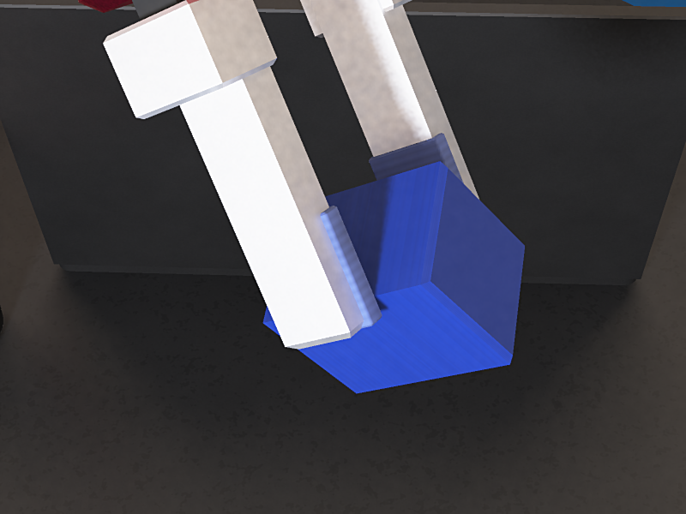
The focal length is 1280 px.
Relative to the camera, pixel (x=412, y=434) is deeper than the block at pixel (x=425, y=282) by forty centimetres.
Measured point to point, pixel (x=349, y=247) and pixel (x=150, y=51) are six centimetres apart.
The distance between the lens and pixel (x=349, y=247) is twenty-nine centimetres.
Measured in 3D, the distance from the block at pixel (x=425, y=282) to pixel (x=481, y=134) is thirty-seven centimetres.
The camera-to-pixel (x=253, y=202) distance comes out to twenty-eight centimetres.
